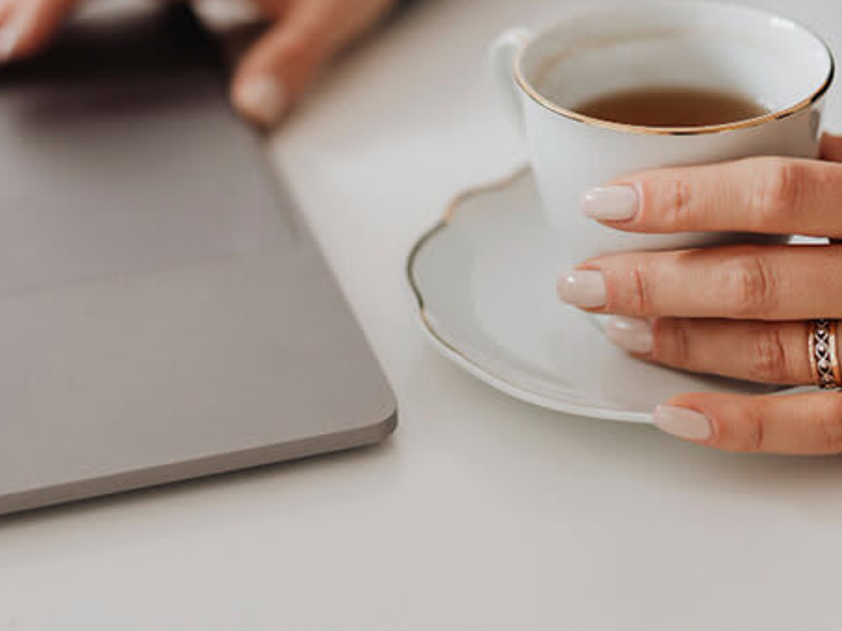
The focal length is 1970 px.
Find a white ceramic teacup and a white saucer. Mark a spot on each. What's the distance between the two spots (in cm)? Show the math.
White ceramic teacup: at (653, 64), depth ~ 52.8 cm
White saucer: at (525, 312), depth ~ 52.2 cm
Difference in the image plane ~ 7.5 cm
Depth difference = 52.8 - 52.2 = 0.6 cm
Total distance = sqrt(difference in the image plane**2 + depth difference**2) = sqrt(7.5**2 + 0.6**2) = 7.5 cm
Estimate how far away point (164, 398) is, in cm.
49.5
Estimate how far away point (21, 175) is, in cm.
60.2
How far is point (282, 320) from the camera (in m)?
0.523
